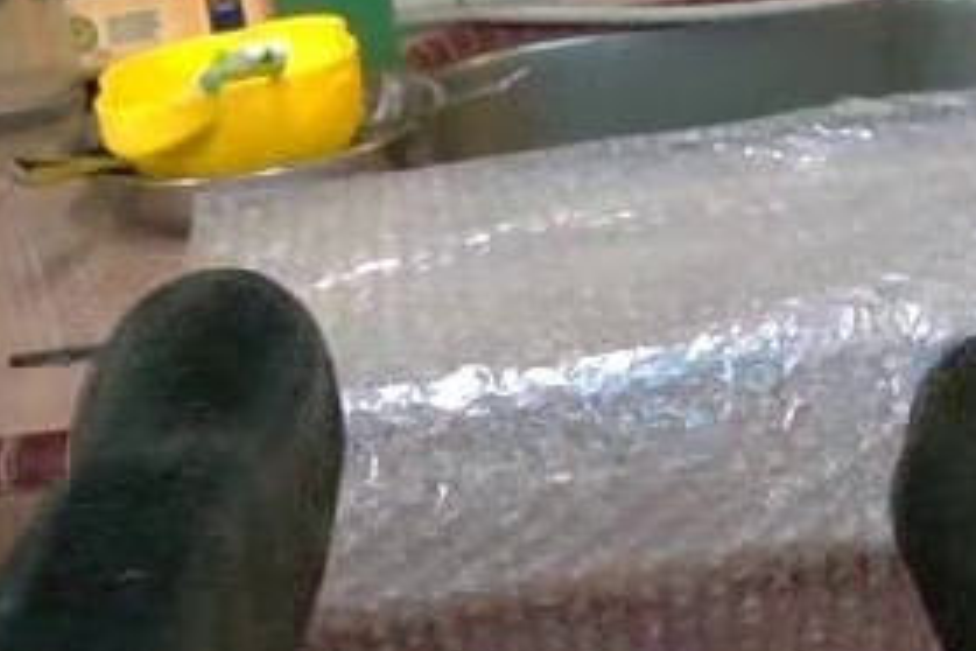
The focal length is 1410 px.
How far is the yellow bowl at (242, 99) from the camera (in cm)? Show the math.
Real size ~ 10.7 cm
Opposite edges: (103, 130), (363, 74)
Size in pixels = sqrt((363 - 103)**2 + (130 - 74)**2) = 266 px
Depth = focal length * real size / size in pixels = 1410 * 10.7 / 266 = 56.7 cm
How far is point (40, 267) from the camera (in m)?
0.553
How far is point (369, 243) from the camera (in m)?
0.487
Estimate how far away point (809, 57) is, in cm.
87.0
